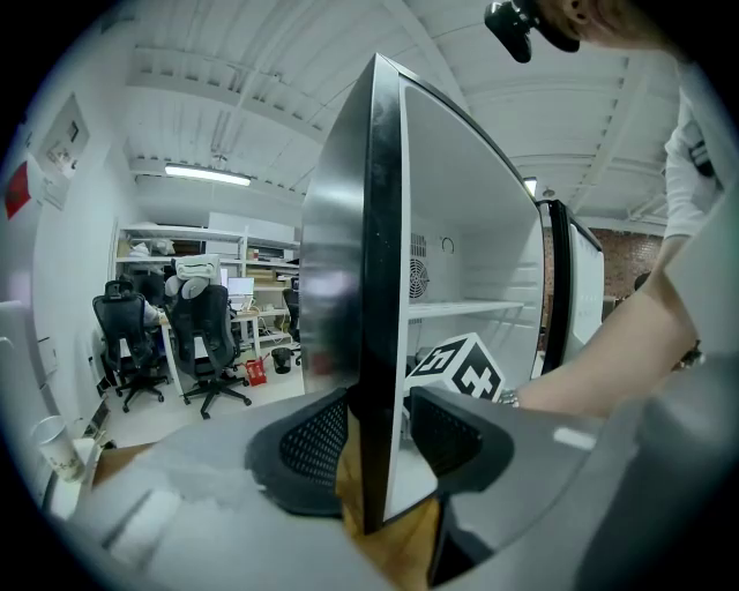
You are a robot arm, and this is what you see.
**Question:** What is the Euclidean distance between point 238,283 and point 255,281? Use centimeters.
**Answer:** roughly 70 centimeters

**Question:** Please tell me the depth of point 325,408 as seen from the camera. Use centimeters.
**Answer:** roughly 7 centimeters

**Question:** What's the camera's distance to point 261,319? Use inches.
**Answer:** roughly 120 inches

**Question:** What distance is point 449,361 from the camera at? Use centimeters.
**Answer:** roughly 14 centimeters

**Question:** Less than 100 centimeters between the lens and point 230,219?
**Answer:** no

